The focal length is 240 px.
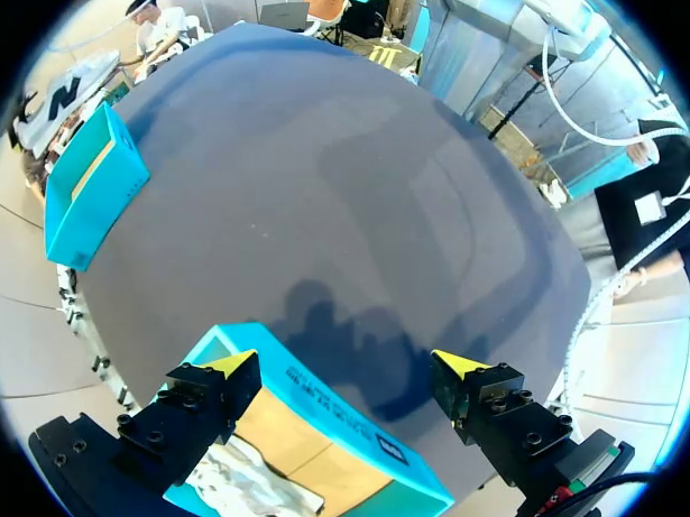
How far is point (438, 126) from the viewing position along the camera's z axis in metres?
0.45

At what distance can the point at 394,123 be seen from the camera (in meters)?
0.44

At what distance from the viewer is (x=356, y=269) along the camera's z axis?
36.1 centimetres

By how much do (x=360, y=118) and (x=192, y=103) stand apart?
1.473ft

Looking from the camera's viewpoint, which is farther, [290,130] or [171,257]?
[290,130]

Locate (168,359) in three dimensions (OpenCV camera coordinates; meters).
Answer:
(-0.304, 0.171, 0.297)

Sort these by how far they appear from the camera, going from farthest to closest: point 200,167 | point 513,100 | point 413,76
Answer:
point 513,100 → point 413,76 → point 200,167

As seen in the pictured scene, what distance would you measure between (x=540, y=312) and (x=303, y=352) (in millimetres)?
483

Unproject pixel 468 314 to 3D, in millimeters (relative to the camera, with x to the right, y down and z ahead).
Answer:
(211, 95, 359)

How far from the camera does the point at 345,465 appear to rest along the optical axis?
27.7cm

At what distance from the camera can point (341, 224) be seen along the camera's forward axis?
14.80 inches

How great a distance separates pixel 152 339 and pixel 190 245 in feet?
0.62

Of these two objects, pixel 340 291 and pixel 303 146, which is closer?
pixel 340 291

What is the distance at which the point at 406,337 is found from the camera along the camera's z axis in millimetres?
343

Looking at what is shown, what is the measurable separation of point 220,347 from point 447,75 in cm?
98.1

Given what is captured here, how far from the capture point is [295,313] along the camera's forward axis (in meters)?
0.34

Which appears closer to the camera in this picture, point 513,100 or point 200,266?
point 200,266

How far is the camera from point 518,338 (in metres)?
0.35

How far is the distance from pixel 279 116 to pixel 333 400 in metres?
0.53

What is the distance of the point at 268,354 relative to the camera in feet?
0.81

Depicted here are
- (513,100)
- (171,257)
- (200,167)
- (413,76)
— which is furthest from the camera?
(513,100)

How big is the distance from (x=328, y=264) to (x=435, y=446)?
1.241ft

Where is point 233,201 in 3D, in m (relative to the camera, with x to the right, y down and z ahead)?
(-0.192, -0.100, 0.371)
